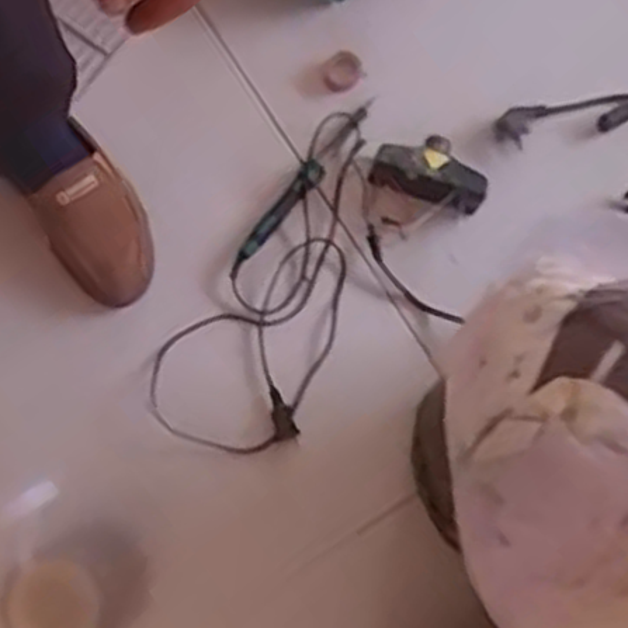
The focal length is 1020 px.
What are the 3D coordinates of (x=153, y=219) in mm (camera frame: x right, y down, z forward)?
(-166, -98, 1048)

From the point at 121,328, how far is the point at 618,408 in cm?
54.7

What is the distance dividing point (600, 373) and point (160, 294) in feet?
1.657

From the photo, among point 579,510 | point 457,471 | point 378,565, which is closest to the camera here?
point 579,510

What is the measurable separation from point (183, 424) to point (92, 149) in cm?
28.9

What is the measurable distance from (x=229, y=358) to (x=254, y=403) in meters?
0.052

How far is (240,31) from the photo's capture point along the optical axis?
1103 mm

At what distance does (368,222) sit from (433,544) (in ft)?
1.059

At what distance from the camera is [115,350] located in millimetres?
1026

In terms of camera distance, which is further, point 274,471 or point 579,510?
point 274,471

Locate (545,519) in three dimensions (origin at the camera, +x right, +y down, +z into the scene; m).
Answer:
(0.142, 0.125, 0.644)

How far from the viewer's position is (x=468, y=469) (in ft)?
2.392

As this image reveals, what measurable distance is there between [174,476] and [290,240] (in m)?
0.262

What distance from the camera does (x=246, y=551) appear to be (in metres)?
1.013

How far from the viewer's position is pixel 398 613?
0.986m

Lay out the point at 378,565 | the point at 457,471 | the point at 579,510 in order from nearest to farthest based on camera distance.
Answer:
the point at 579,510 → the point at 457,471 → the point at 378,565

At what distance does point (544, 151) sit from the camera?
3.523 feet

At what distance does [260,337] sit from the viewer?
3.379ft

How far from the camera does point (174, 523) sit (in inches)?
39.12

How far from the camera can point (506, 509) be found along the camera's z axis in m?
0.672

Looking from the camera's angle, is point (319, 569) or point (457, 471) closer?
point (457, 471)

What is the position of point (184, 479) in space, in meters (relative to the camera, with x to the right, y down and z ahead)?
(-0.125, 0.159, 0.994)

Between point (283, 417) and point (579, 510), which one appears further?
point (283, 417)
